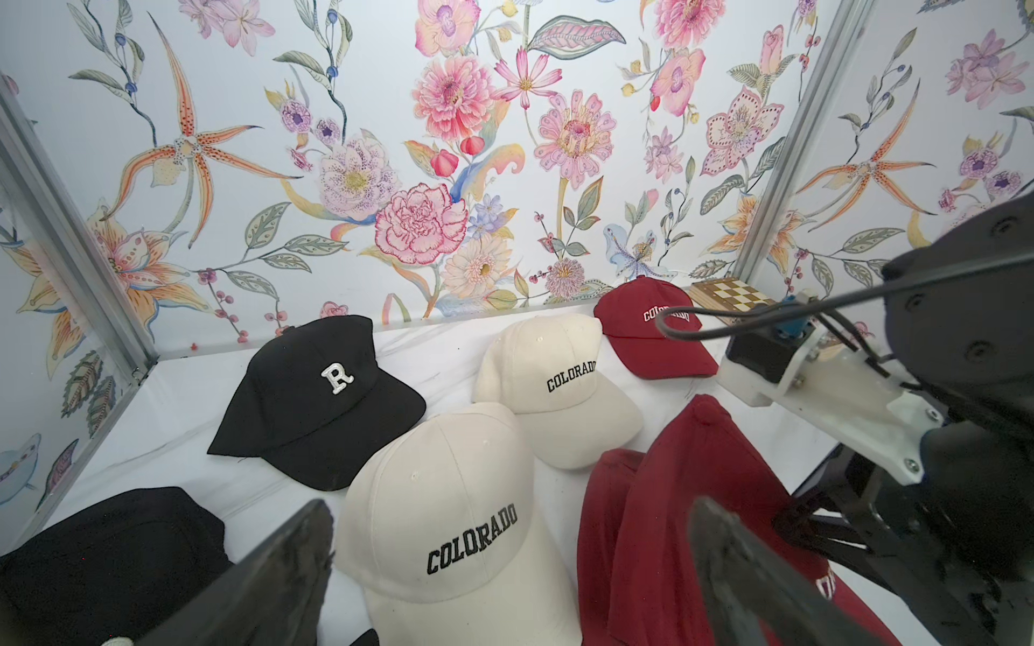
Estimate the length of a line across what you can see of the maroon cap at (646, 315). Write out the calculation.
Physical size ≈ 17.7 cm
Endpoints: (630, 281), (677, 377)
Apparent size = √((677 − 630)² + (377 − 281)²) = 107 px
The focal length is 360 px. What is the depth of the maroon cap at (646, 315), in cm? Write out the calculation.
Distance from the camera = focal length × physical size / apparent size = 360 × 17.7 / 107 = 59.6 cm
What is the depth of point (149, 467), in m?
0.40
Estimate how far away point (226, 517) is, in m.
0.36
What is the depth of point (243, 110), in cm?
47.1
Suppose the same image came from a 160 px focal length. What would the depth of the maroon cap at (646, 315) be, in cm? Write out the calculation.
Distance from the camera = focal length × physical size / apparent size = 160 × 17.7 / 107 = 26.5 cm
